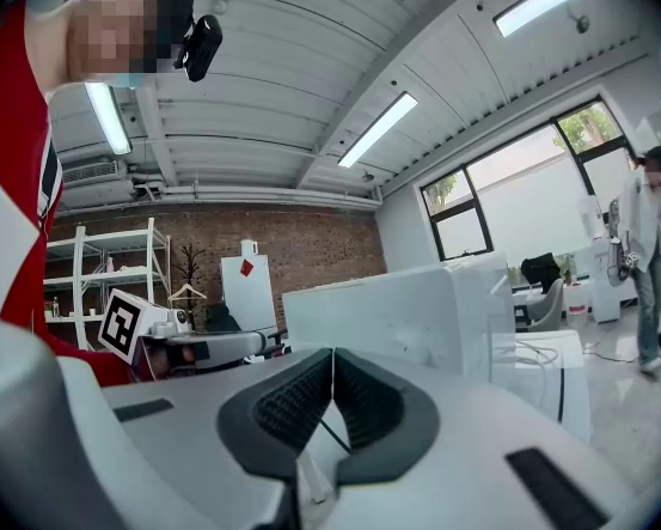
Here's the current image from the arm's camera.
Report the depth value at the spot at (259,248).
Roughly 2.65 m from the viewpoint.
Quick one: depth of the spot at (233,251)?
I'd estimate 2.46 m.
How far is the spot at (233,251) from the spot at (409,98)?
Roughly 2.80 m.
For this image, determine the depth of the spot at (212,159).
Roughly 1.96 m from the viewpoint.
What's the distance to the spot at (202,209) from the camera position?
The camera is 2.33 m from the spot at (202,209).
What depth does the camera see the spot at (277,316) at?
Its depth is about 2.58 m.
